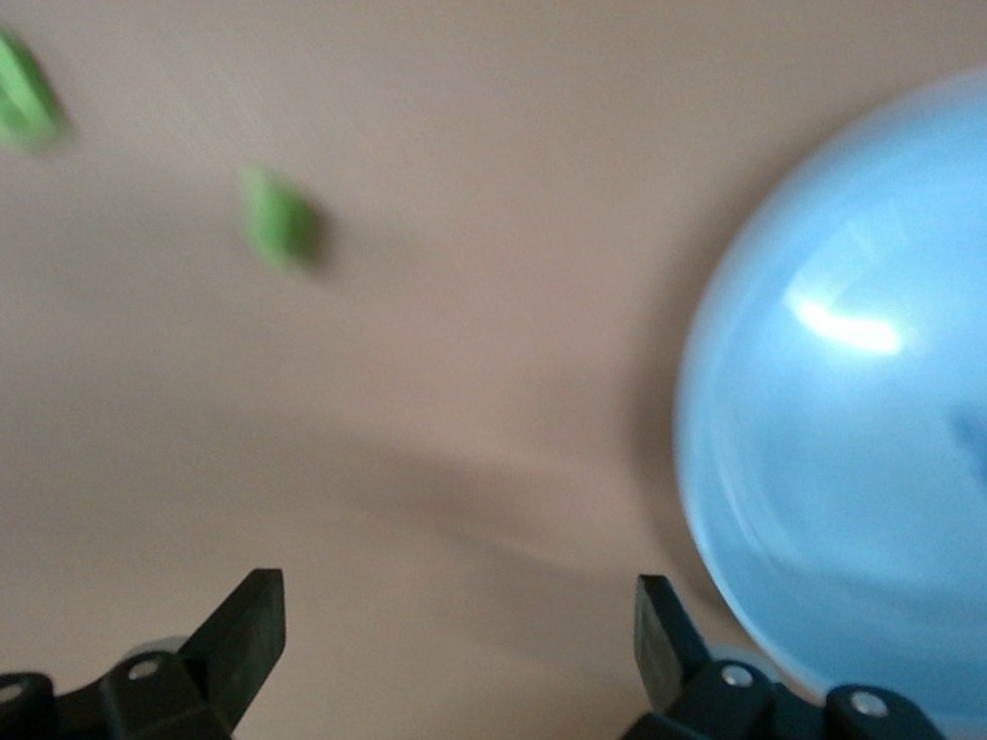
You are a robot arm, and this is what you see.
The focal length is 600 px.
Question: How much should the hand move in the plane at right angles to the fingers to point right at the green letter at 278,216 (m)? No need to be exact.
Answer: 0.06 m to the left and 0.11 m up

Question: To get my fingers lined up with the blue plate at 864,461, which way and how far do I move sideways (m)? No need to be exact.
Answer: 0.13 m to the right

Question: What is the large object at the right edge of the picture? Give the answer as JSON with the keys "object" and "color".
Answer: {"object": "round, shiny dish, like a plate or bowl", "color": "blue"}

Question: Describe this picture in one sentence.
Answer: A blurry close view of a beige surface shows two small green objects at the upper left, a shiny blue dish at the right, and two black gripper fingers along the bottom.

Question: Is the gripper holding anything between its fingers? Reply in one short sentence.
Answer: No, there is nothing between the gripper's fingers.

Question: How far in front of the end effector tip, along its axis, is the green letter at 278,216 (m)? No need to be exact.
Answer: About 0.04 m

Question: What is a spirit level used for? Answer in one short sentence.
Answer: It is used to check whether a surface is perfectly horizontal or vertical.

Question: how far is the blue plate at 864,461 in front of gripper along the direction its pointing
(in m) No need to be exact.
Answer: About 0.03 m

